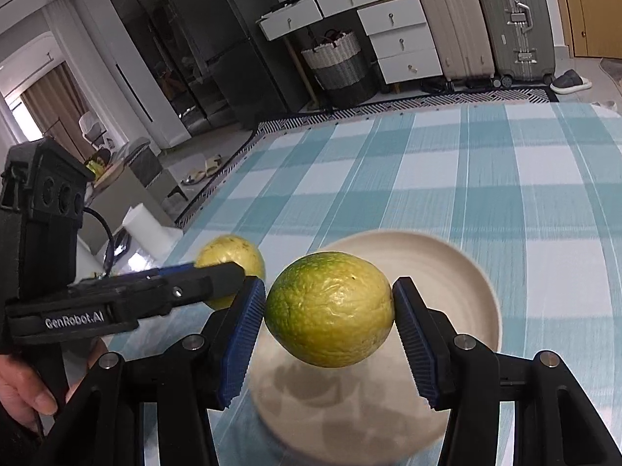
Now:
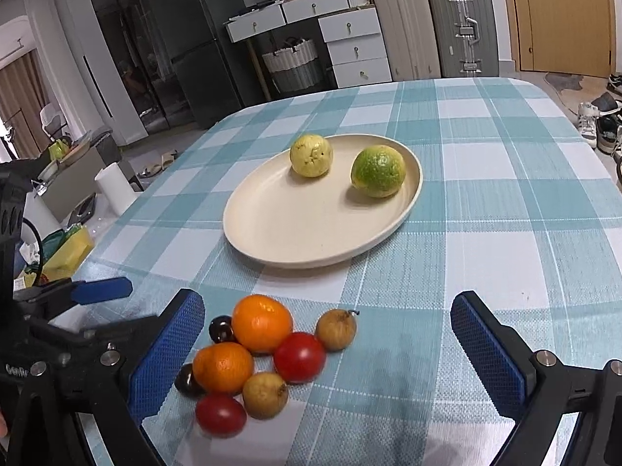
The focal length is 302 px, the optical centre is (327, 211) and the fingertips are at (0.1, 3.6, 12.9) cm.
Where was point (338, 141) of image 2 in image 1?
[394, 238]
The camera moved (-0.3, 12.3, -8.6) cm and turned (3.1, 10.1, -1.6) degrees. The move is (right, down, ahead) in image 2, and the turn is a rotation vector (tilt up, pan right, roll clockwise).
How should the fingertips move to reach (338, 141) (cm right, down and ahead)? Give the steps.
Same point in image 1: (394, 238)
Lens distortion: small
Corrected for the turn = (394, 238) rotated by (-3.1, -10.1, 1.6) degrees = (339, 255)
Disparity in y = 255 − 141 = 114 px
Pixels from centre = 255 − 211 = 44 px
Depth = (focal length × move down − pixels from centre × move ahead) ÷ disparity = (302 × 12.3 − 44 × (-8.6)) ÷ 114 = (3714.6 − (-378.4)) ÷ 114 = 4093 ÷ 114 = 35.9 cm
Right of the camera ≈ 1.3 cm
Down from the camera ≈ -8.6 cm
Offset = (right, down, depth) − fingertips = (1.3, -8.6, 35.9) − (0.1, 3.6, 12.9) = (1.2, -12.2, 23.0) cm
Between the fingers? no
